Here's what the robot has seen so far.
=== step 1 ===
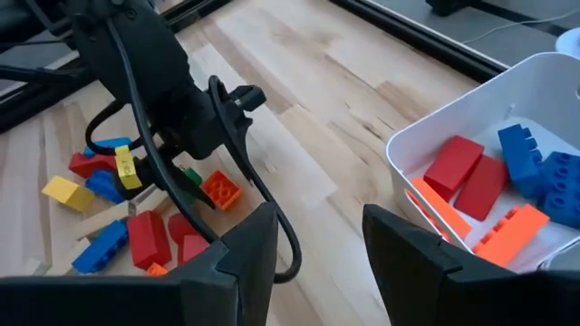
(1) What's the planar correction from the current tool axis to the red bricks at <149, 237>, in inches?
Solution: left by 6.8 inches, then down by 5.4 inches
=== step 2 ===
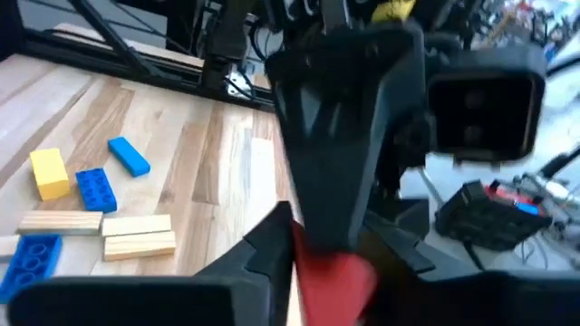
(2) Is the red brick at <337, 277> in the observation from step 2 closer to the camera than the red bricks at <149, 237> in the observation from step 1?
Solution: yep
